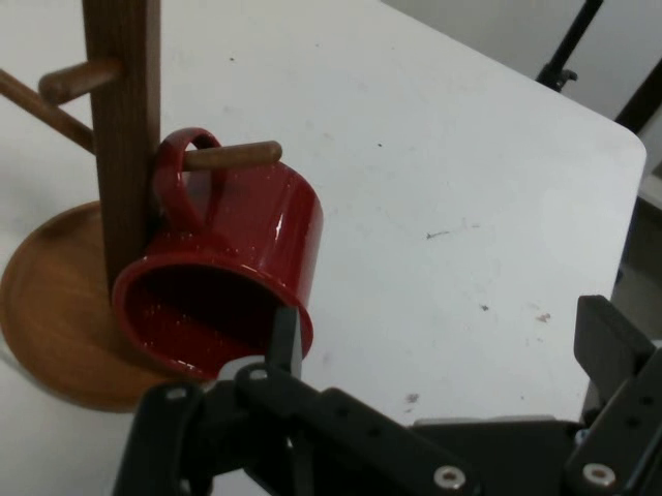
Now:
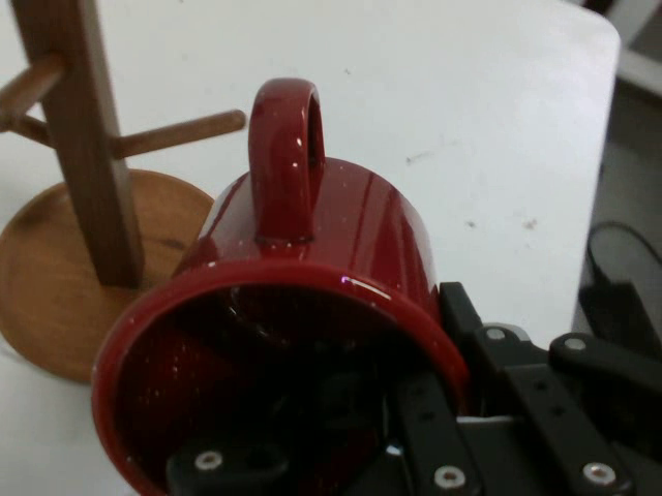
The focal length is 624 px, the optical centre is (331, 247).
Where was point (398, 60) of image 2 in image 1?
[432, 143]
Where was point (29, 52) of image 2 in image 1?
[89, 50]
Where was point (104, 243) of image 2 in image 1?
[123, 258]
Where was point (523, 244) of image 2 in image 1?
[535, 335]
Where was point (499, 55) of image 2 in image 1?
[529, 153]
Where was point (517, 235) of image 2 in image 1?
[529, 325]
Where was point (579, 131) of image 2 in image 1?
[601, 236]
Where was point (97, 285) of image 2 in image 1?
[107, 305]
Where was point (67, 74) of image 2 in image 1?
[123, 81]
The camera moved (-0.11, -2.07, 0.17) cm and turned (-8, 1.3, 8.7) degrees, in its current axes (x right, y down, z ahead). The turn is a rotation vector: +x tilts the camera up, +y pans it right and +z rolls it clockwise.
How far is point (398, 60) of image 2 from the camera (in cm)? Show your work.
Same point in image 1: (432, 143)
Lens distortion: small
Corrected for the turn = (432, 143) rotated by (8, -1.3, -8.7) degrees = (397, 38)
Disparity in y = 38 - 60 = -22 px
Pixels from centre = 38 - 247 = -209 px
Depth = (focal length * move down - pixels from centre * move ahead) / disparity = (624 * (-2.07) - (-209) * 0.17) / (-22) = (-1291.68 - (-35.53)) / (-22) = -1256.15 / (-22) = 57.1 cm
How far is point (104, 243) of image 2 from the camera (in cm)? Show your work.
Same point in image 1: (123, 258)
Lens distortion: small
Corrected for the turn = (123, 258) rotated by (8, -1.3, -8.7) degrees = (104, 204)
Disparity in y = 204 - 243 = -39 px
Pixels from centre = 204 - 247 = -43 px
Depth = (focal length * move down - pixels from centre * move ahead) / disparity = (624 * (-2.07) - (-43) * 0.17) / (-39) = (-1291.68 - (-7.31)) / (-39) = -1284.37 / (-39) = 32.9 cm
